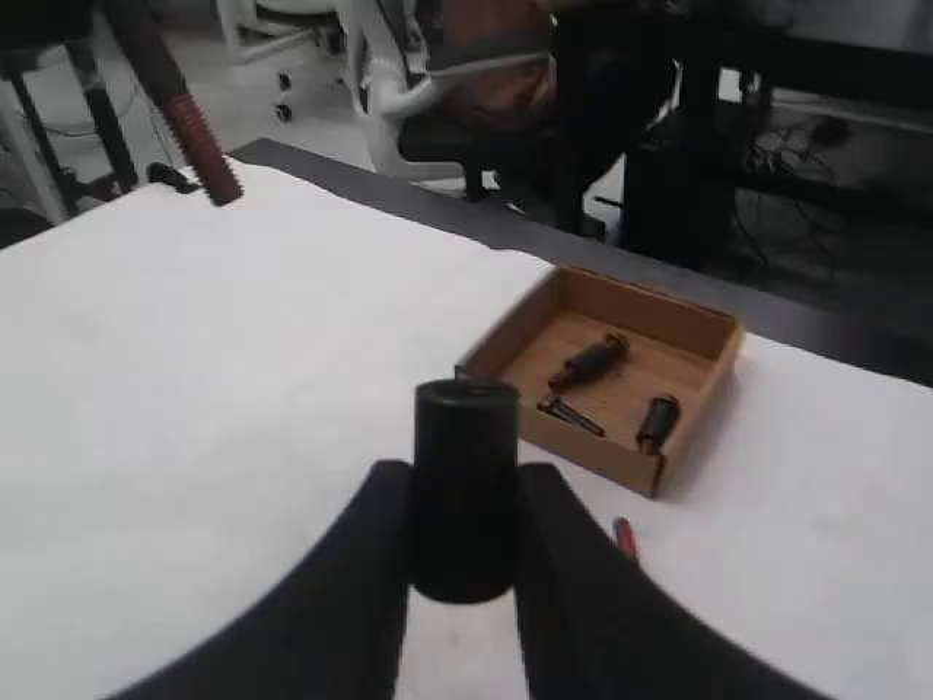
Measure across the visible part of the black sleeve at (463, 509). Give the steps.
Actual span ≈ 3.6 cm
Edge pixels: (460, 604), (468, 380)
Apparent span = √((468 - 460)² + (604 - 380)²) = 224 px
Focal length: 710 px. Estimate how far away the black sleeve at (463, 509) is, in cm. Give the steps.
Depth = focal length × actual span / apparent span = 710 × 3.6 / 224 = 11.4 cm
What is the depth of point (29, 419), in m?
0.53
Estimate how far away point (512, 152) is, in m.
1.67
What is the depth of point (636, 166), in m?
1.71
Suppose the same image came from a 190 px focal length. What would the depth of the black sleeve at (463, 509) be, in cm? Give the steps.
Depth = focal length × actual span / apparent span = 190 × 3.6 / 224 = 3.1 cm
